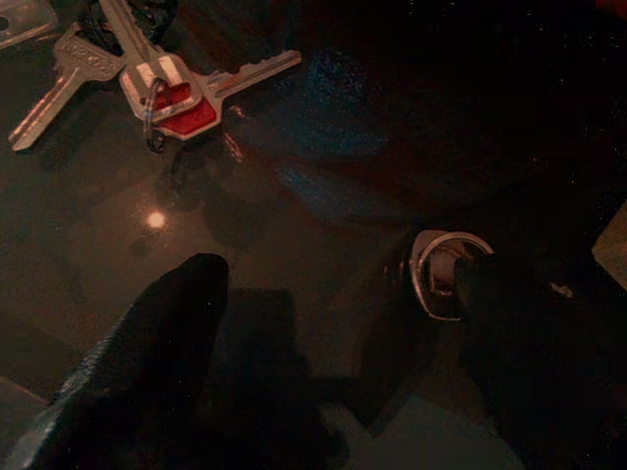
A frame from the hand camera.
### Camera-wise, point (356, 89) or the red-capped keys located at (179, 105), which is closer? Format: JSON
{"estimate": "red-capped keys located at (179, 105)"}

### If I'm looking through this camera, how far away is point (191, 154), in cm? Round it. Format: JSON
{"estimate_cm": 13}

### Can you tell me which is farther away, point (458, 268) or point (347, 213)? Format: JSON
{"estimate": "point (347, 213)"}

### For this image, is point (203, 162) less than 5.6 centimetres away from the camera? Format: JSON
{"estimate": false}

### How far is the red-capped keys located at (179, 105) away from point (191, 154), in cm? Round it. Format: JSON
{"estimate_cm": 2}

